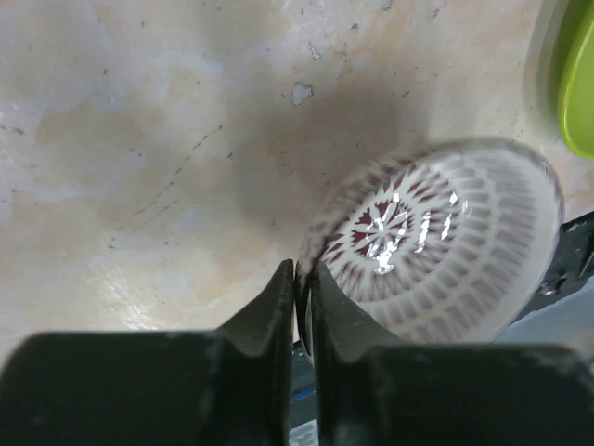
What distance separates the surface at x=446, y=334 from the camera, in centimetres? ~17.5 centimetres
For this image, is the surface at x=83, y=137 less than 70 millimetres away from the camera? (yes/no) no
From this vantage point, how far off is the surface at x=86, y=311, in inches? ~6.4 inches
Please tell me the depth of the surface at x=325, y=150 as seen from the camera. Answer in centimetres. ~15.7 centimetres
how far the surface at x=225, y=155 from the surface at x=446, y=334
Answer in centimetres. ~13.3 centimetres
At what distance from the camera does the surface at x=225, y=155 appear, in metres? ~0.141 metres
